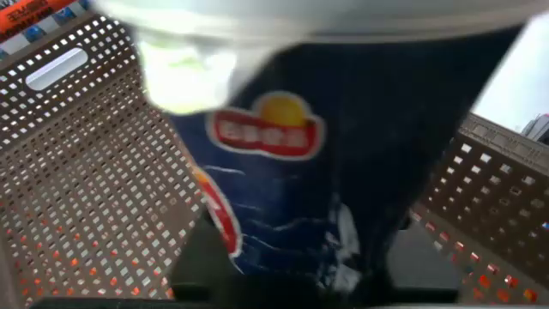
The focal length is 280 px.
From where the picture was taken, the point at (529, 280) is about 18.7 centimetres away.
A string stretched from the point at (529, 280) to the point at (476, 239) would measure 3.6 centimetres.
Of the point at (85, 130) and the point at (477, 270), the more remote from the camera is the point at (85, 130).
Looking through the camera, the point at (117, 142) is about 31.1 centimetres away.
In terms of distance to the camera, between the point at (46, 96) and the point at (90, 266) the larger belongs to the point at (46, 96).
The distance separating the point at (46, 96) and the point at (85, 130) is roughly 6.2 centimetres.
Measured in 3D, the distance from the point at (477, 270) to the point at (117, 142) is 34.9 centimetres.
